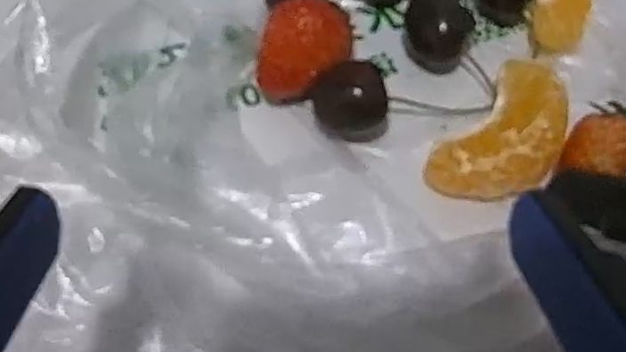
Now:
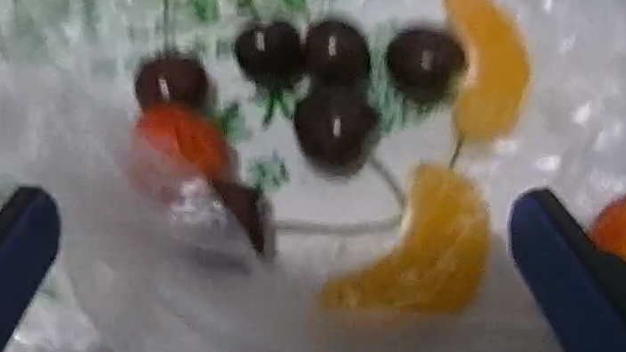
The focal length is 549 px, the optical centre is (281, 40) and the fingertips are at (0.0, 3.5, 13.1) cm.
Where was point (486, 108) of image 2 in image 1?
[557, 26]
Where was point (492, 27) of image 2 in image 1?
out of view
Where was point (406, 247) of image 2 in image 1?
[502, 119]
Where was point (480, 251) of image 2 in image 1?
[564, 121]
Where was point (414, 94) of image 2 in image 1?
[496, 17]
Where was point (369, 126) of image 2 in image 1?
[468, 29]
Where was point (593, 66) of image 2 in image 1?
out of view
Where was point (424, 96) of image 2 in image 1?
[504, 20]
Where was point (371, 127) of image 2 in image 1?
[469, 30]
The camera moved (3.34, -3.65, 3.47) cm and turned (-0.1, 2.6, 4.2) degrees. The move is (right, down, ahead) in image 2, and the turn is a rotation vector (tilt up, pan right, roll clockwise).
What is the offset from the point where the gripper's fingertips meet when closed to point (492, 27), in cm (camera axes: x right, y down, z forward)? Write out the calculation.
Match in image 1: out of view, so can't triangulate
Estimated depth ≈ 18.7 cm
Right of the camera ≈ 7.6 cm
Down from the camera ≈ -0.5 cm
From the fingertips = (right, down, depth) - fingertips = (7.6, -0.5, 18.7) - (0.0, 3.5, 13.1) = (7.6, -4.0, 5.6) cm
If I closed now, would that point be between the fingertips? no
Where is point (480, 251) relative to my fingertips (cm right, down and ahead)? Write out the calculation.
Match in image 1: (564, 121)
Lens distortion: too large to triangulate
Estimated depth ≈ 13.0 cm
Right of the camera ≈ 5.2 cm
Down from the camera ≈ 5.6 cm
From the fingertips = (right, down, depth) - fingertips = (5.2, 5.6, 13.0) - (0.0, 3.5, 13.1) = (5.2, 2.1, -0.1) cm
If I closed now, would that point be between the fingertips? no
